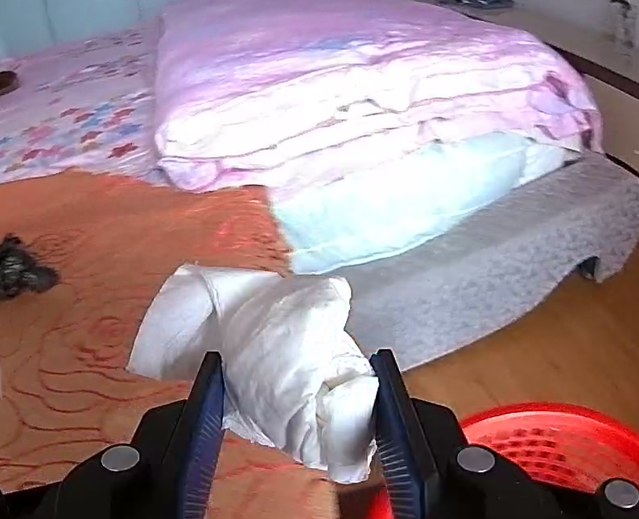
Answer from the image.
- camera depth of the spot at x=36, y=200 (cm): 49.5
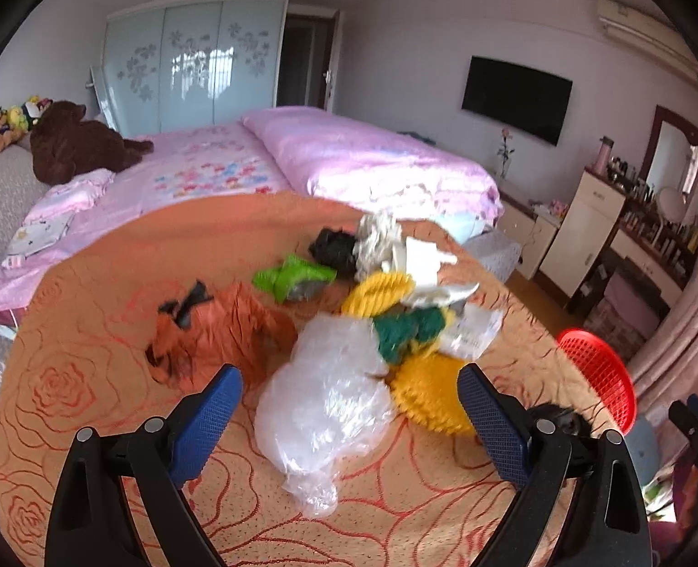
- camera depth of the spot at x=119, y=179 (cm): 84.1
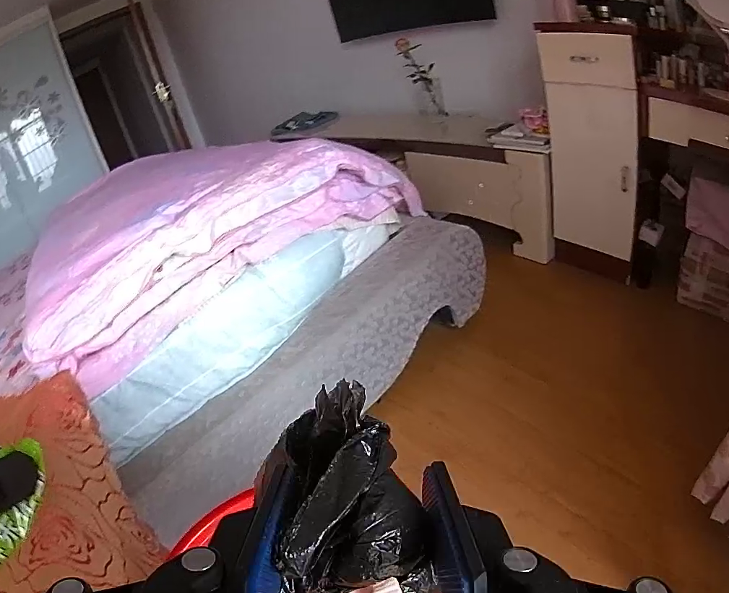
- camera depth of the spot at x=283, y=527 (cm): 8.8
